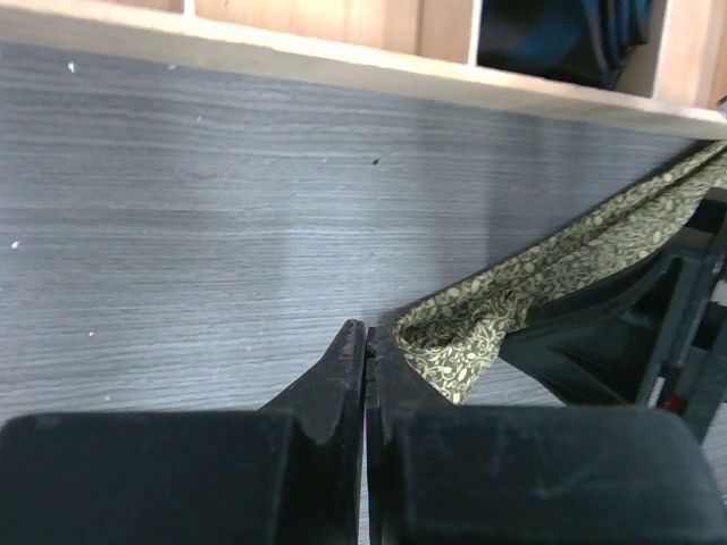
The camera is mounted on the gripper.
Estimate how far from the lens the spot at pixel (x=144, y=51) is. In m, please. The spot at pixel (x=144, y=51) sits about 0.183 m away.
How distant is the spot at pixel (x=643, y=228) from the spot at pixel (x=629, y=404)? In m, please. Around 0.141 m.
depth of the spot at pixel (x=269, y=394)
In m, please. Around 0.244 m.
